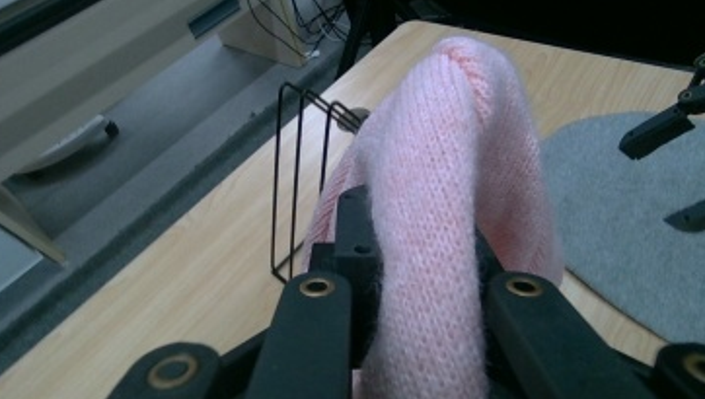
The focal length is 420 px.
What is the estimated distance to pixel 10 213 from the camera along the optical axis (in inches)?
49.30

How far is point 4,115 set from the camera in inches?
43.24

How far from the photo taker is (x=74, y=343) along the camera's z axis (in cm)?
44.0

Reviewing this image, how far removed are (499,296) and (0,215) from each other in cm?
148.5

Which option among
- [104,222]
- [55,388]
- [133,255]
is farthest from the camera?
[104,222]

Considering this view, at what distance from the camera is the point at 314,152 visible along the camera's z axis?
1.800 feet

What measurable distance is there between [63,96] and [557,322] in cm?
143.6

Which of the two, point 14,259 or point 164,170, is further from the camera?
point 164,170

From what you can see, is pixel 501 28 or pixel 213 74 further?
pixel 213 74

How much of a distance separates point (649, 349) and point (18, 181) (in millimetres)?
2064

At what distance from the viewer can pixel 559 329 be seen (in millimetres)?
62

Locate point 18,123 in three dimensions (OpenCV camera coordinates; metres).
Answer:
(-0.898, -0.204, 1.127)

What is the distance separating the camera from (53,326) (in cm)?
119.0

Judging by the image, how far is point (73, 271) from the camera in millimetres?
1306

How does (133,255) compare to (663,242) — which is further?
(133,255)

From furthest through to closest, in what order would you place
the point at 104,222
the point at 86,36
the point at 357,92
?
1. the point at 104,222
2. the point at 86,36
3. the point at 357,92

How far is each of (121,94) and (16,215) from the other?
1.635ft

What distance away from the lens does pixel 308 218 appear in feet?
1.57

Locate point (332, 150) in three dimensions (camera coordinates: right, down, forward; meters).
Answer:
(-0.026, -0.063, 0.544)

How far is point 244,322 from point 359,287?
14.32 inches

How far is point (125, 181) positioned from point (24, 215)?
322mm

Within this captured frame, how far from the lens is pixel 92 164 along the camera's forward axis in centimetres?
164.1

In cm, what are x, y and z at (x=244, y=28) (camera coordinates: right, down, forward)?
(-46.3, -73.7, 180.6)
